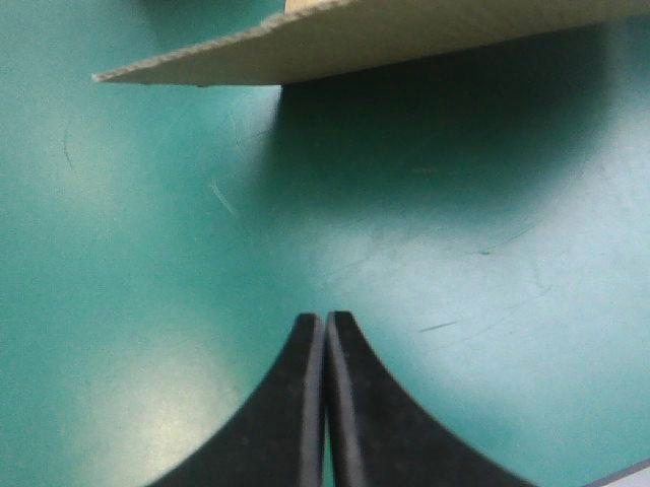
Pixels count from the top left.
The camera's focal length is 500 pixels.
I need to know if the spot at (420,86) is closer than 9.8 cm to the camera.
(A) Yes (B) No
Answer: (B)
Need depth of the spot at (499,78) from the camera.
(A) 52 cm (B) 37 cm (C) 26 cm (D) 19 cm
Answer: (D)
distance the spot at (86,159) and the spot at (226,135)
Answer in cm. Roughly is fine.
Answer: 5 cm
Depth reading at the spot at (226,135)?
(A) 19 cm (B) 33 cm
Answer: (A)
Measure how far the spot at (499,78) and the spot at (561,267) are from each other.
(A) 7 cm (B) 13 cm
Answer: (A)
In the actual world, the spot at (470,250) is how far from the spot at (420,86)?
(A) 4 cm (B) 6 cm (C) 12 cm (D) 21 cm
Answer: (B)
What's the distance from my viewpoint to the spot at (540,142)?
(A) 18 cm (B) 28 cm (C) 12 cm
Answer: (A)
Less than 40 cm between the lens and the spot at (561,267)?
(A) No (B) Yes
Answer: (B)
